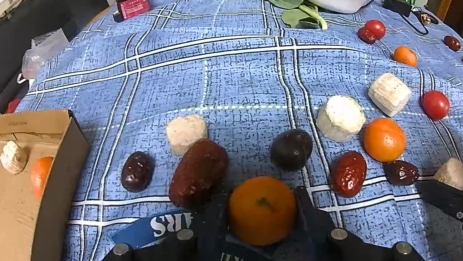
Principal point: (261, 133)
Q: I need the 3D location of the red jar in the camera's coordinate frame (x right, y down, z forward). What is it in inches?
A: (-8.2, -8.5, 10.2)
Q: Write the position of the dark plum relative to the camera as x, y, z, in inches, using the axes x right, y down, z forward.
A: (0.7, 0.4, 5.1)
